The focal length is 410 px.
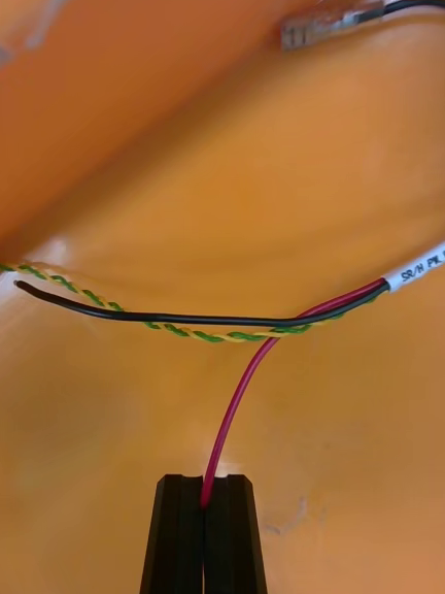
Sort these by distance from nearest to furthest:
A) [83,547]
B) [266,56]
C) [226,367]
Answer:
1. [266,56]
2. [226,367]
3. [83,547]

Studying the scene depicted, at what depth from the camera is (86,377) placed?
0.125 meters

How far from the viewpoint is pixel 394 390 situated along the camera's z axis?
0.128m

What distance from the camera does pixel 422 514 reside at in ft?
0.468

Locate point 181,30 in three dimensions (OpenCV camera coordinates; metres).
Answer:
(-0.007, -0.045, 0.066)

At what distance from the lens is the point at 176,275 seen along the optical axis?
0.382 feet

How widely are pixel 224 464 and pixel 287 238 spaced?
0.077 metres

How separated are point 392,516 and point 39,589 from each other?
13.3 cm

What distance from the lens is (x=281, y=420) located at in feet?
0.429

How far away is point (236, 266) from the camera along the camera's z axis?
116mm

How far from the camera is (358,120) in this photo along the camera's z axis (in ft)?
0.346

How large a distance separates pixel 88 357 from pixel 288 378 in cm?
6.2

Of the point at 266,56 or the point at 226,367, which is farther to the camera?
the point at 226,367

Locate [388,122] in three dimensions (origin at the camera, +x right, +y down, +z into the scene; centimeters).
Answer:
(4.3, -4.5, 10.6)

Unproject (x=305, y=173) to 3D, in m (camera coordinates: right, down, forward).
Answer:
(0.022, -0.033, 0.109)

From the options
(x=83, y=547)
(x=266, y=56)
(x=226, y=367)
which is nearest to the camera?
(x=266, y=56)

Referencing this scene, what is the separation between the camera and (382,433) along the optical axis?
13.3 centimetres

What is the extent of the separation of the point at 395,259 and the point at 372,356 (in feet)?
0.098

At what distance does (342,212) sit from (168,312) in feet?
0.186

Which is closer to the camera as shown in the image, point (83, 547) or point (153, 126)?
point (153, 126)

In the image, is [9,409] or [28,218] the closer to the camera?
[28,218]

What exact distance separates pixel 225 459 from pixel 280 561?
0.158 feet

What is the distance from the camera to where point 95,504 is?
0.459ft
